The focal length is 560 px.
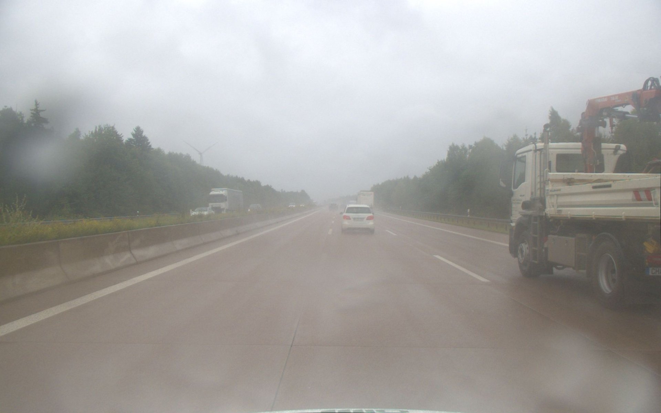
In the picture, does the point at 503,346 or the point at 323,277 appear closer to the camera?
the point at 503,346

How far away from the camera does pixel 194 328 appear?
22.2 feet

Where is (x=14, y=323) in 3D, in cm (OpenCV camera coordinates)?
(-400, 143, 692)

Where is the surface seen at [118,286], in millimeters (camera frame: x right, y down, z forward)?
(-4012, 1464, 10266)

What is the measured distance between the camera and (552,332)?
267 inches

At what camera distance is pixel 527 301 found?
9.08 metres

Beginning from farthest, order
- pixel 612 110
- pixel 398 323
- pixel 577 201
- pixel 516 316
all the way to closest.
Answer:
pixel 612 110 > pixel 577 201 > pixel 516 316 > pixel 398 323

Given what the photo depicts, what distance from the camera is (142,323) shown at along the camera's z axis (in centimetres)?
731

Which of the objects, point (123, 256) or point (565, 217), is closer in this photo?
point (565, 217)

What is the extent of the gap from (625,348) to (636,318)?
3.07 feet

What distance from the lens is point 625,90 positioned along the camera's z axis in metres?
10.2

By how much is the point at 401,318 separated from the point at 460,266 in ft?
22.5

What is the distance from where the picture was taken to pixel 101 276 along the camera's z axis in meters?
11.5

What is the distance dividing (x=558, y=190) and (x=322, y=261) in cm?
644

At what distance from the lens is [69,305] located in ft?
27.4

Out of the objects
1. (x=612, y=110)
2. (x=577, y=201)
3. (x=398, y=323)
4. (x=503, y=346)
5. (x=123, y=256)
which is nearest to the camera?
(x=503, y=346)

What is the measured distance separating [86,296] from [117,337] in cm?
325

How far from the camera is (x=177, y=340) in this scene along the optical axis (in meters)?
6.16

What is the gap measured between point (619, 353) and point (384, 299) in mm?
3767

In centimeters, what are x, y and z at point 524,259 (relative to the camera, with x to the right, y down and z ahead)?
(352, 100, 1037)

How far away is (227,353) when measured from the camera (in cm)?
563

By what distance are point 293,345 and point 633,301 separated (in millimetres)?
5091

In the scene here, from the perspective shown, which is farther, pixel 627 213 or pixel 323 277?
pixel 323 277
